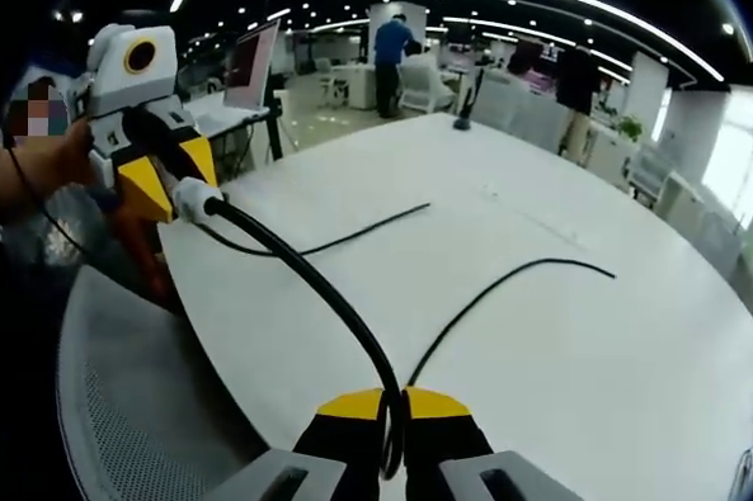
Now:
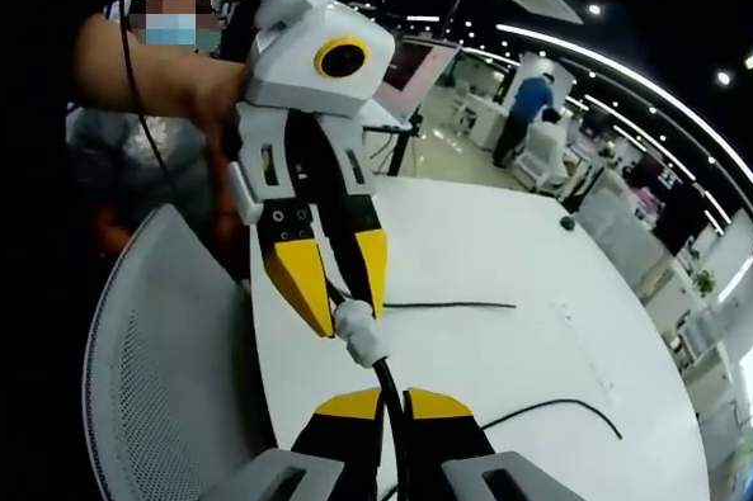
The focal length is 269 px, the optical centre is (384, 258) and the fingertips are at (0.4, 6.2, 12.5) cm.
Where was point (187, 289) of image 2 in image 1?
[126, 325]
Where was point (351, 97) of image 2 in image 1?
[160, 79]
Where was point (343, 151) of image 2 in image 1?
[166, 114]
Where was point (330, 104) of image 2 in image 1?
[148, 91]
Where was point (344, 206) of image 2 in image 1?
[170, 137]
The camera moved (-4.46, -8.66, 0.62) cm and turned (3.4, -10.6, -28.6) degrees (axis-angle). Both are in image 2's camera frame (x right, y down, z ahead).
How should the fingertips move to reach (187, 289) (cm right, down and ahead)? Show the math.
Match in image 1: (126, 325)
Lens distortion: too large to triangulate
Depth ≈ 24.0 cm
Right of the camera ≈ -22.0 cm
Down from the camera ≈ 3.5 cm
From the fingertips = (right, down, depth) - fingertips = (-22.0, 3.5, 24.0) - (0.4, 6.2, 12.5) = (-22.4, -2.7, 11.5) cm
Is that point where the fingertips would close? no
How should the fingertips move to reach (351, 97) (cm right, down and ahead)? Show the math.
Match in image 1: (160, 79)
Lens distortion: too large to triangulate
Depth ≈ 14.0 cm
Right of the camera ≈ -2.0 cm
Down from the camera ≈ -9.8 cm
From the fingertips = (right, down, depth) - fingertips = (-2.0, -9.8, 14.0) - (0.4, 6.2, 12.5) = (-2.4, -16.0, 1.5) cm
Is that point where the fingertips would close? no
